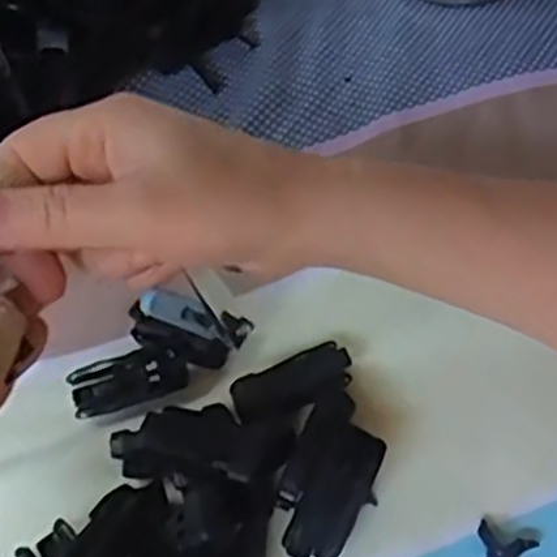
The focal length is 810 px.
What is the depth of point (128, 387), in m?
0.331
